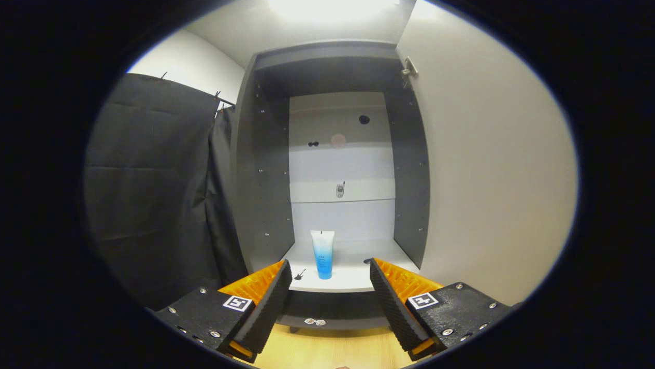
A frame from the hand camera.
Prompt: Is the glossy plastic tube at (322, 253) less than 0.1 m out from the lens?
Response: No.

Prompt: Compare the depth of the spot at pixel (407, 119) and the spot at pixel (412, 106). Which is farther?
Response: spot at pixel (407, 119)

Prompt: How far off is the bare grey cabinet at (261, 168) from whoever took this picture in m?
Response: 0.360

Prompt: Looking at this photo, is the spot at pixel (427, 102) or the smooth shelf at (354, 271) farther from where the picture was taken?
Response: smooth shelf at (354, 271)

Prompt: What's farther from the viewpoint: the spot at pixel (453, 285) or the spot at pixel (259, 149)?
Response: spot at pixel (259, 149)

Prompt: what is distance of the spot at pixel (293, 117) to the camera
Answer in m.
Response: 0.570

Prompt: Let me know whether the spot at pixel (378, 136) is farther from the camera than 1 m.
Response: No.

